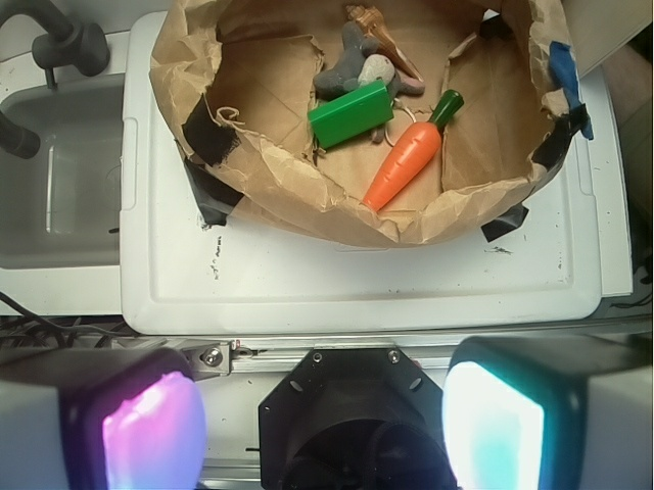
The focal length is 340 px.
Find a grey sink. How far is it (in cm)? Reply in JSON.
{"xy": [52, 184], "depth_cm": 35.7}
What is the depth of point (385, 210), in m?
0.275
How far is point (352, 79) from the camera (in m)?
0.256
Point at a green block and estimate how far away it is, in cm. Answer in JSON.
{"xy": [353, 113], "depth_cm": 25.3}
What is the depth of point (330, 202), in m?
0.158
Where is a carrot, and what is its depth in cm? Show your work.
Position in the image: (406, 162)
Endpoints: (400, 139), (428, 162)
Apparent size = sqrt((428 - 400)^2 + (162 - 139)^2) = 36 px
Real size ≈ 2.9 cm
Depth = focal length * real size / apparent size = 340 * 2.9 / 36 = 27.4 cm
